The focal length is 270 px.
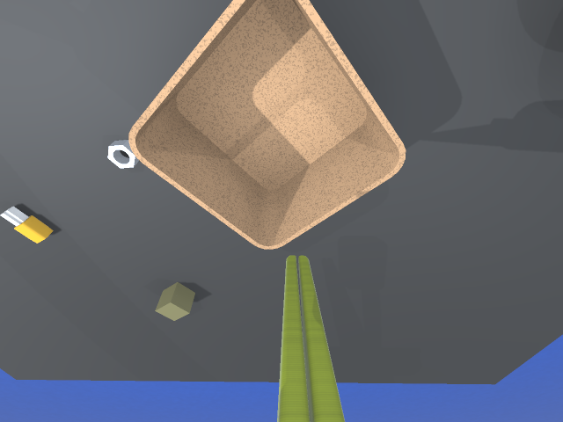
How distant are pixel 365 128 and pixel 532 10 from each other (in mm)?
115

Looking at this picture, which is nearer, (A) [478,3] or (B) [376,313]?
(A) [478,3]

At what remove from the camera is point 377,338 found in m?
0.412

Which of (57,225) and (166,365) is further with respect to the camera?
(166,365)

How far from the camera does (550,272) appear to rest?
317 millimetres

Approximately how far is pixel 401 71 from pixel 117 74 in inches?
7.61

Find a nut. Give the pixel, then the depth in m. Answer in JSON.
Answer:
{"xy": [119, 156], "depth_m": 0.218}

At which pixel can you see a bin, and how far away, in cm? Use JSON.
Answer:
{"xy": [268, 124], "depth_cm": 20.4}

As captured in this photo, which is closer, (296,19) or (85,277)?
(296,19)

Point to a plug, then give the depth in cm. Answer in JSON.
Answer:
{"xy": [27, 225], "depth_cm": 25.3}

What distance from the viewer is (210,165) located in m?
0.191

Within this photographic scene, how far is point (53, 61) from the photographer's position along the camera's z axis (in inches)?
7.07

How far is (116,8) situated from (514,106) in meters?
0.276

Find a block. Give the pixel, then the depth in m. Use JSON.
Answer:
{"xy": [175, 301], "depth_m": 0.309}

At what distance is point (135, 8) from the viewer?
16.3cm

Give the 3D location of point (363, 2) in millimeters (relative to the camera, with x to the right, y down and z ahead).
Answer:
(49, -124, 161)

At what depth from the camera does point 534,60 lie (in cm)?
18.1

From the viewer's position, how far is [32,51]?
176 mm

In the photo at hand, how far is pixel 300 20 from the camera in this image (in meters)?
0.164

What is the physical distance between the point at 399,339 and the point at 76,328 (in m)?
0.478

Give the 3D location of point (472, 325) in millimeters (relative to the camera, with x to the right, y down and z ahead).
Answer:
(275, 165, 391)
